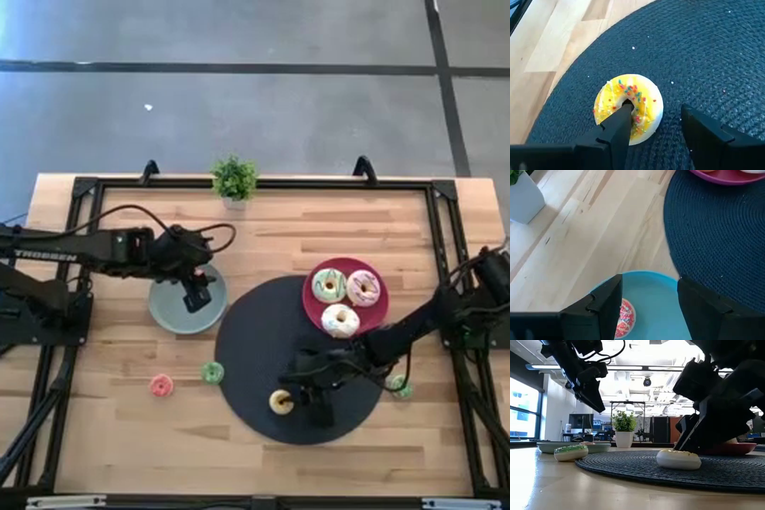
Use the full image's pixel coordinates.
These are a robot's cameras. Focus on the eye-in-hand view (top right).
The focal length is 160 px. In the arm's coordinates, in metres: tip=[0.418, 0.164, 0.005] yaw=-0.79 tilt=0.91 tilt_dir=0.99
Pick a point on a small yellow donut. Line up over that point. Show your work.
Small yellow donut: at (640, 100)
Where the gripper would land: (658, 110)
Error right in the picture ≈ -0.009 m
Error up in the picture ≈ 0.003 m
Picture right, in the arm's axes = (cos(yaw), sin(yaw)) = (cos(-0.79), sin(-0.79)) = (0.704, -0.710)
Picture up, in the arm's axes = (-sin(yaw), cos(yaw)) = (0.710, 0.704)
Move = error right × picture right + error up × picture up = -0.009 × (0.704, -0.710) + 0.003 × (0.710, 0.704) = (-0.004, 0.009) m
New position = tip + move = (0.418, 0.164) + (-0.004, 0.009) = (0.414, 0.173) m
Distance to move = √((-0.004)² + 0.009²) = 0.010 m
Lined up already (within 0.02 m)? 0.010 < 0.02, so yes
